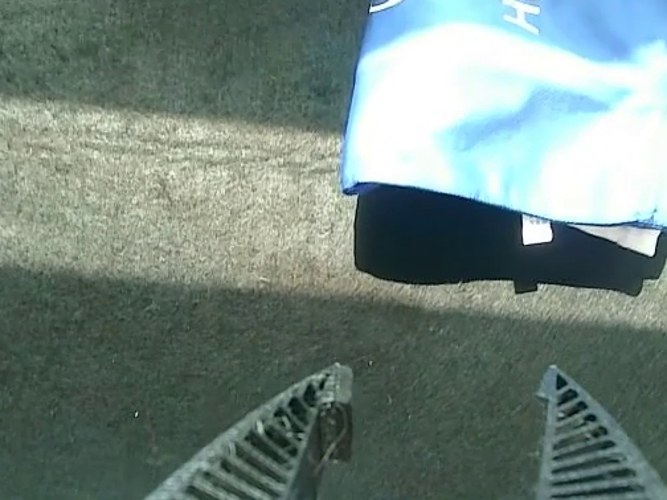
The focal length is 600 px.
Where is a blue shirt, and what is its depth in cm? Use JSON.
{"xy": [531, 101], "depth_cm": 27.0}
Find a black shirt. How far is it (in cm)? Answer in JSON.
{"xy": [481, 240], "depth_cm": 31.8}
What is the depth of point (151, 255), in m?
0.290
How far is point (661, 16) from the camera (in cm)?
27.3
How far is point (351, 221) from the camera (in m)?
0.308
